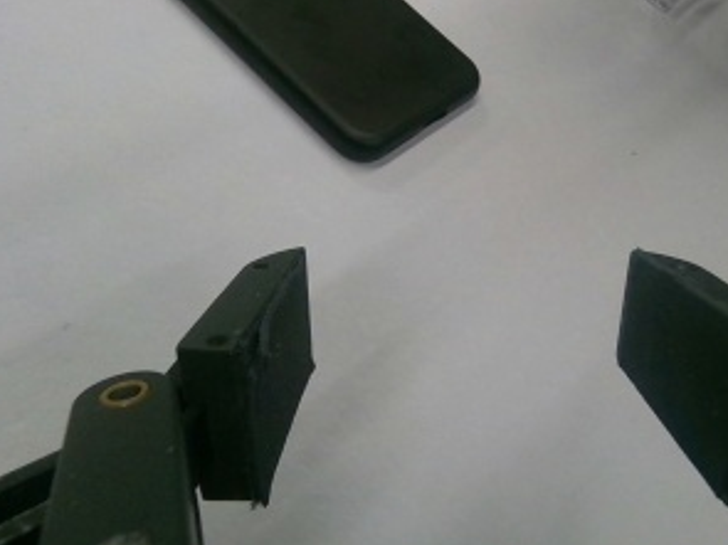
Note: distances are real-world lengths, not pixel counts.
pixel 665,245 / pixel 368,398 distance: 14.7 centimeters
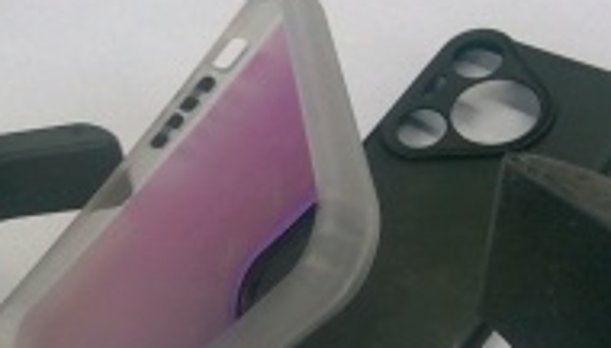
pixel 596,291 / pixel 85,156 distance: 12.3 centimeters
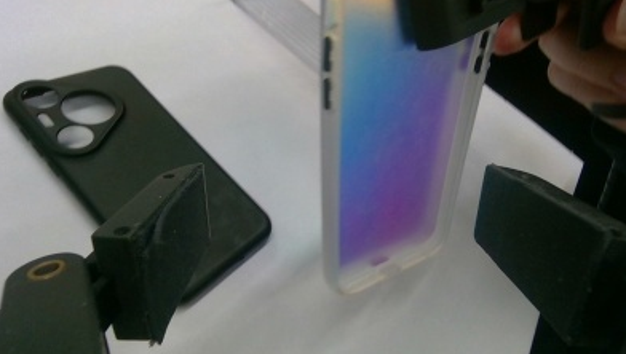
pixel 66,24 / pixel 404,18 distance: 26.5 centimeters
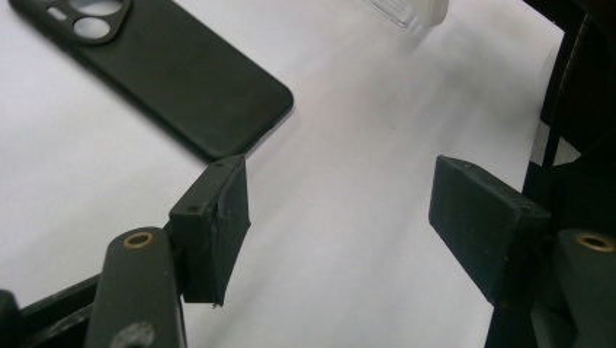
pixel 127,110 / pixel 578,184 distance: 35.5 centimeters
